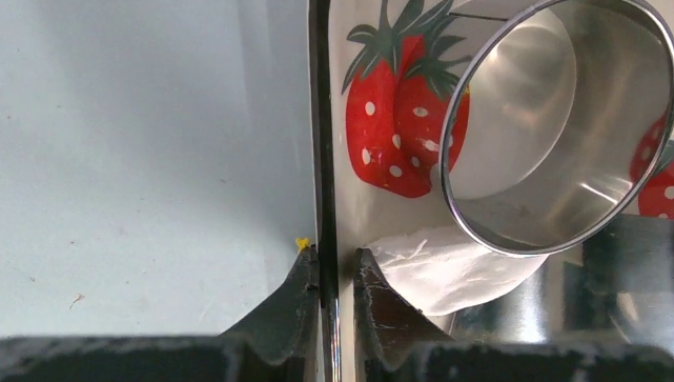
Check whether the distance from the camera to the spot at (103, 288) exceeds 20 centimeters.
No.
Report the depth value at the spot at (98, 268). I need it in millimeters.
136 millimeters.
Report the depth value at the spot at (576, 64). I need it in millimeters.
143 millimeters.
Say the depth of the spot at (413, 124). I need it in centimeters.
13.4 centimeters.
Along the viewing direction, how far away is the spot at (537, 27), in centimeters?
13.5 centimeters.
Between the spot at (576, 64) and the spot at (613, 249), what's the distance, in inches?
3.0 inches.
